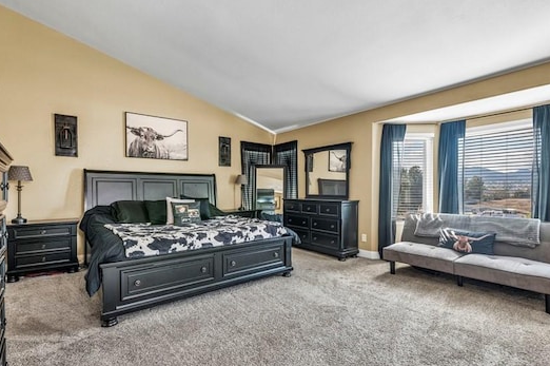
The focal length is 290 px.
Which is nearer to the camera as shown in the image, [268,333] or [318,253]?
[268,333]

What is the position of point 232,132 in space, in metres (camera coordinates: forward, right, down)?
(6.32, -0.89, -1.07)

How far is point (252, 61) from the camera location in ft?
13.2

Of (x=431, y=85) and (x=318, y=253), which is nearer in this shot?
(x=431, y=85)

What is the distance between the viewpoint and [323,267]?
14.3 ft

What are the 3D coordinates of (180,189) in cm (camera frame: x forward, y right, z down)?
(553, -172, 12)

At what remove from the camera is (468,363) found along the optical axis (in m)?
1.93

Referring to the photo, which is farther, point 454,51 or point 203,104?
point 203,104

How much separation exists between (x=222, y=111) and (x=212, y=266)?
12.3 ft

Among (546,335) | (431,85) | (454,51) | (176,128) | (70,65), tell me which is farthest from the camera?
(176,128)

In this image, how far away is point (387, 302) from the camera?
3008 mm

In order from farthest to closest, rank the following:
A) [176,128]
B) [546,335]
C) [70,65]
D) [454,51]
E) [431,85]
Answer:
[176,128]
[70,65]
[431,85]
[454,51]
[546,335]

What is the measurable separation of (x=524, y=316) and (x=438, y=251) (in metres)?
1.11

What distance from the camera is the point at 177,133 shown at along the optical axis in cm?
563

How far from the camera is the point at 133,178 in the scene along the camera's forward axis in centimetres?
509

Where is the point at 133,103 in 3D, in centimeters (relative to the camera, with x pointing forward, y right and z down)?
(522, -241, -135)

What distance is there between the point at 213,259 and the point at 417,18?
3155 mm

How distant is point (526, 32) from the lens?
2.49 metres

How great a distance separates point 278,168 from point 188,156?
6.13 feet

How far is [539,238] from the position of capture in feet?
10.6

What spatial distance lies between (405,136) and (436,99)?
1007 mm

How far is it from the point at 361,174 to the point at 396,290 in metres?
2.19

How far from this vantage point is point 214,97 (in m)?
5.65
